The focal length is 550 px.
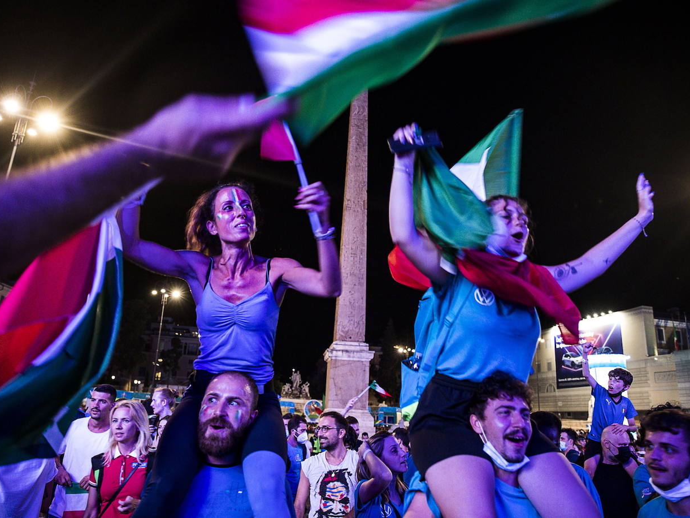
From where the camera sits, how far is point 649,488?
5280 mm

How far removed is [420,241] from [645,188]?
1.81 meters

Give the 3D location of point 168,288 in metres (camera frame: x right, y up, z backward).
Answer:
(-12.45, -2.10, -38.96)

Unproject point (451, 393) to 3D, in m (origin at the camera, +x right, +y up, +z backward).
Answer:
(0.54, -0.68, -2.79)

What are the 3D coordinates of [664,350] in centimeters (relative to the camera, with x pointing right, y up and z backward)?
(2585, -739, -4458)

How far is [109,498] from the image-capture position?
4988mm

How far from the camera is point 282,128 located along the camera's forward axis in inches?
123

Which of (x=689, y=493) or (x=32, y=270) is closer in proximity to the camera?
(x=32, y=270)

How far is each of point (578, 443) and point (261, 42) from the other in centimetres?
1223

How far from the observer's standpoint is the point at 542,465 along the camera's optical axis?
101 inches

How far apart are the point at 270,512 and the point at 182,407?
0.75 meters

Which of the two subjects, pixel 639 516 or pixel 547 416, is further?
pixel 547 416

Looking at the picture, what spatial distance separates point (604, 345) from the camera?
149 ft

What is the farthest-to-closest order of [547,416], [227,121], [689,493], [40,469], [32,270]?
1. [547,416]
2. [40,469]
3. [689,493]
4. [32,270]
5. [227,121]

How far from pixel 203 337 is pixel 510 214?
1.91 metres

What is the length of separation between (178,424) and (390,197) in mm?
1609

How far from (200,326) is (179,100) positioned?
2.32 metres

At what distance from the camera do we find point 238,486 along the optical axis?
2733 millimetres

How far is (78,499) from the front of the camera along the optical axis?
6.02 meters

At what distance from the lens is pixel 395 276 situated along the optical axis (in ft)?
11.6

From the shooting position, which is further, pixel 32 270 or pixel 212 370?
pixel 212 370

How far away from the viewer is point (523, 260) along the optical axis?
121 inches

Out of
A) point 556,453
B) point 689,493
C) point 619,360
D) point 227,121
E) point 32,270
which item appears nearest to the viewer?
point 227,121
